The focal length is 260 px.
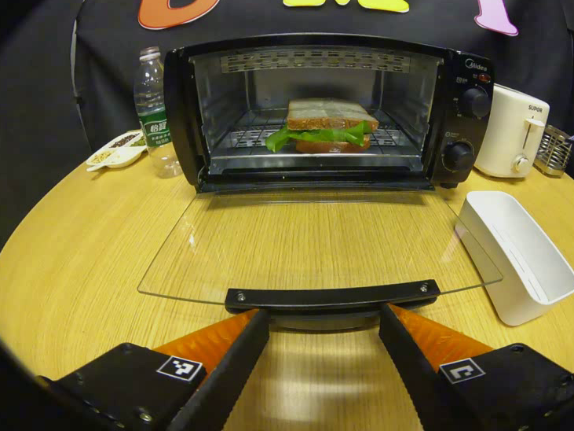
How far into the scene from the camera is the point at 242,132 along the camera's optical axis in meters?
0.310

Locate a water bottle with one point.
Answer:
(151, 111)

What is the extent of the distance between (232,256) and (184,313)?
69mm

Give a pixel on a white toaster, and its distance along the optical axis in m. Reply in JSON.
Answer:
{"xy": [513, 130], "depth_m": 0.218}

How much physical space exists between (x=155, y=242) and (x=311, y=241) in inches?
6.11

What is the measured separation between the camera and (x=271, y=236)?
226 mm

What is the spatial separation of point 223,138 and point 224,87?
0.249 feet

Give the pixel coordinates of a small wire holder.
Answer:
(551, 149)

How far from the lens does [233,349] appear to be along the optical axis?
9.7 centimetres

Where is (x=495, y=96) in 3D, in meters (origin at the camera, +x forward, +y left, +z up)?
(0.210, -0.264, 0.178)

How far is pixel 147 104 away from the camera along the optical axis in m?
0.255

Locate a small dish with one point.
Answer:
(113,149)

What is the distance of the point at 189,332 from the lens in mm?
152

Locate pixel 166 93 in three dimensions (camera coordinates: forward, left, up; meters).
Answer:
(0.189, 0.118, 0.124)

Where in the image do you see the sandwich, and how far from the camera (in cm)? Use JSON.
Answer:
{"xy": [325, 126], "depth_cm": 23.6}

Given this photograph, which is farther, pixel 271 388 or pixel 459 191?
pixel 459 191

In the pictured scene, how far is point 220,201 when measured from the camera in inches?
10.85

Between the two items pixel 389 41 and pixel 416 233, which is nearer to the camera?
pixel 389 41

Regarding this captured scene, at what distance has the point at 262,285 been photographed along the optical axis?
0.182 metres

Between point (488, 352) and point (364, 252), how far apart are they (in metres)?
0.143

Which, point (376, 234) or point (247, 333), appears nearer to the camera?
point (247, 333)

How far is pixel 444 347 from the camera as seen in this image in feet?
0.261

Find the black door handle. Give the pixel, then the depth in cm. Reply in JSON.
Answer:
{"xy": [332, 296], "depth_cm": 13.4}
